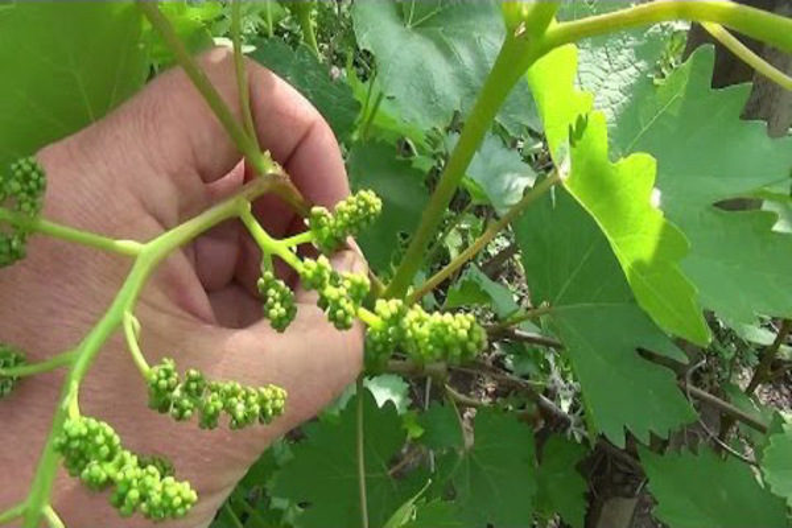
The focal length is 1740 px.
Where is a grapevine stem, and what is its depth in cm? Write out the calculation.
Location: (466, 149)
Edge pixels: (392, 295), (524, 41)
Span in pixels = √((524 - 392)² + (295 - 41)²) = 286 px
Real span ≈ 7.4 cm
Depth = focal length · real span / span in pixels = 1740 · 7.4 / 286 = 45.0 cm
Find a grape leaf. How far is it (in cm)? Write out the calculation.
Location: (618, 199)
Edge pixels: (541, 60), (697, 342)
Span in pixels = √((697 - 541)² + (342 - 60)²) = 322 px
Real span ≈ 8.1 cm
Depth = focal length · real span / span in pixels = 1740 · 8.1 / 322 = 43.8 cm
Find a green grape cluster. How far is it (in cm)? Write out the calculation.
Location: (122, 471)
Edge pixels: (61, 432), (186, 514)
Span in pixels = √((186 - 61)² + (514 - 432)²) = 149 px
Real span ≈ 3.2 cm
Depth = focal length · real span / span in pixels = 1740 · 3.2 / 149 = 37.4 cm
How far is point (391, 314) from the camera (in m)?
0.399
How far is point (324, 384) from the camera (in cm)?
47.4
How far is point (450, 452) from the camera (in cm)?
60.9
